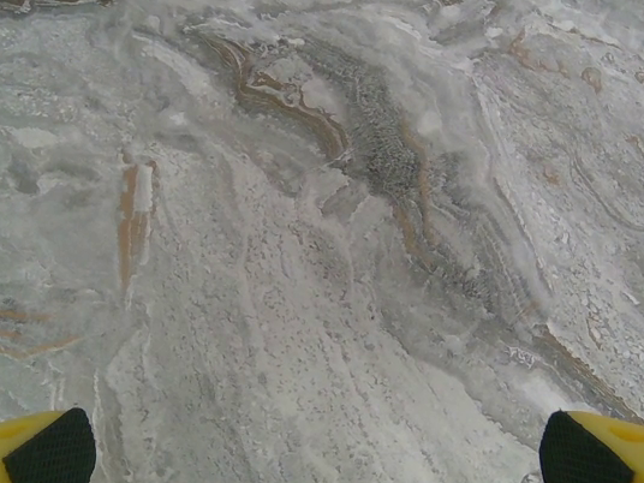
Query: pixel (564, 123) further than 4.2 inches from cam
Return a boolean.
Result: true
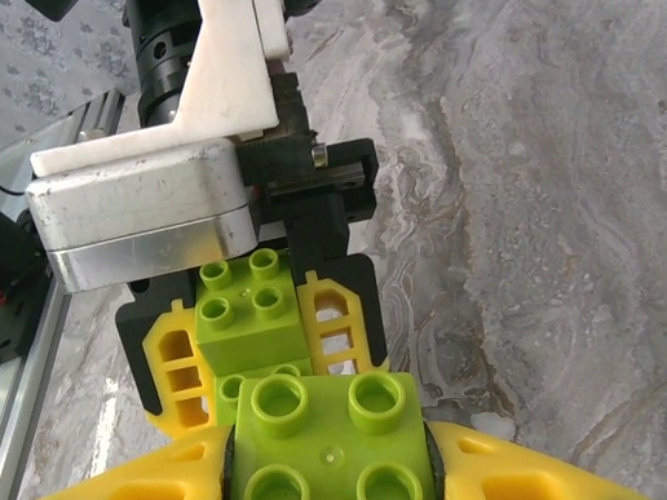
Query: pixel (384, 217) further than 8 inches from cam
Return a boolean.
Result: true
